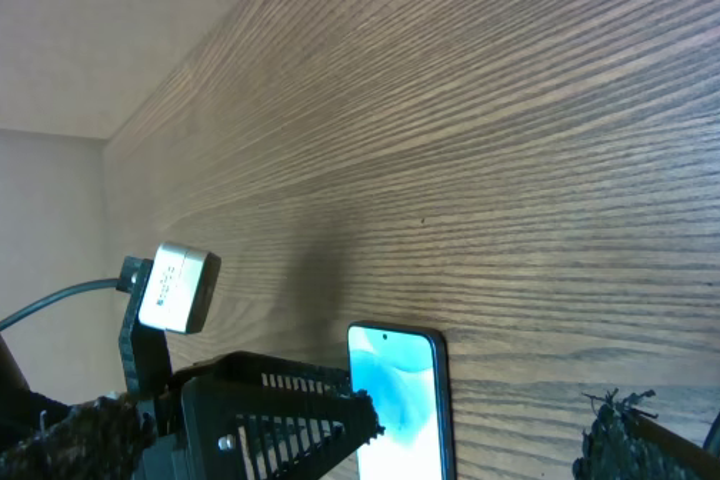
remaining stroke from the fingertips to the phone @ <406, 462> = 11.2 cm
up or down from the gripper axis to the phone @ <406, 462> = down
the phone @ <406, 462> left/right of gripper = right
